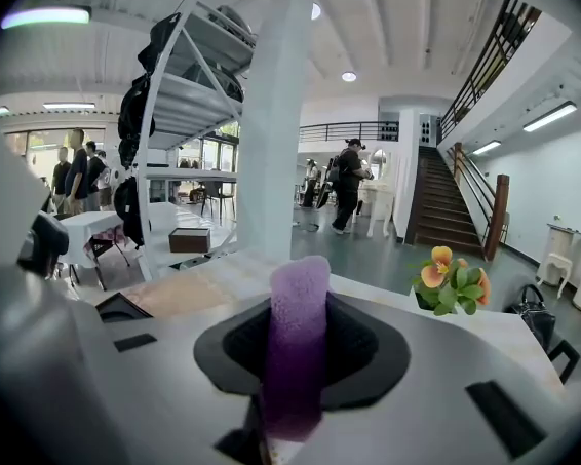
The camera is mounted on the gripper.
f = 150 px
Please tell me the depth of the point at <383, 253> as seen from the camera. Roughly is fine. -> about 1750mm
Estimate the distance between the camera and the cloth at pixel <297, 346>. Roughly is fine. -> about 78mm
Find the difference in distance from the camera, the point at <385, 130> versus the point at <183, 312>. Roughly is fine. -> about 3821mm
